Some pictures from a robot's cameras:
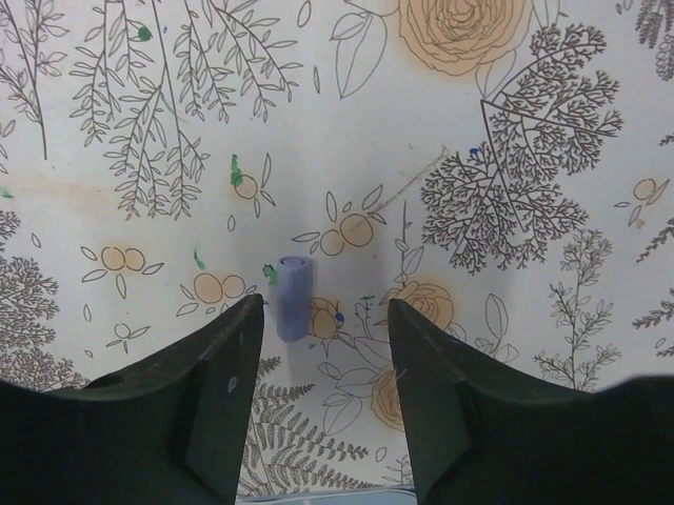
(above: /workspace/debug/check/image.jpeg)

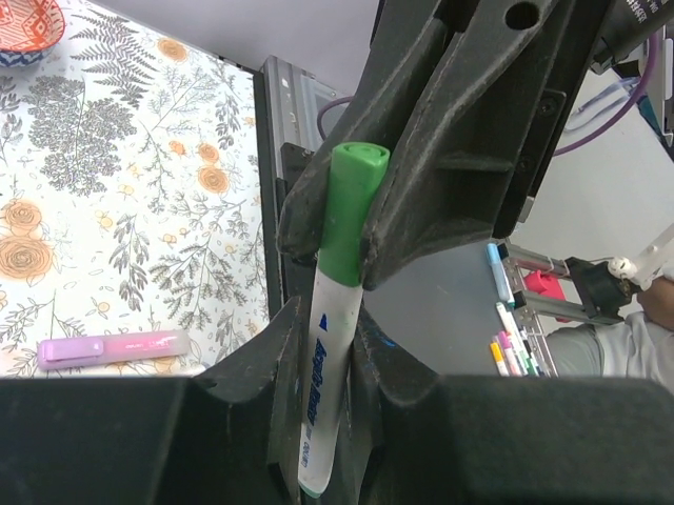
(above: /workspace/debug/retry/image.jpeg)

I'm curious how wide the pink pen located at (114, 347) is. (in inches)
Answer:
approximately 0.9 in
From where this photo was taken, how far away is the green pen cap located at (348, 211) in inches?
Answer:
approximately 3.4 in
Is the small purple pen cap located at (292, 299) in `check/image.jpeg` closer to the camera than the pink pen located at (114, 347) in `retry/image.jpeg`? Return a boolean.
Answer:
true
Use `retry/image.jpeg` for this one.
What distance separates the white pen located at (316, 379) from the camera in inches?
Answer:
approximately 4.3 in
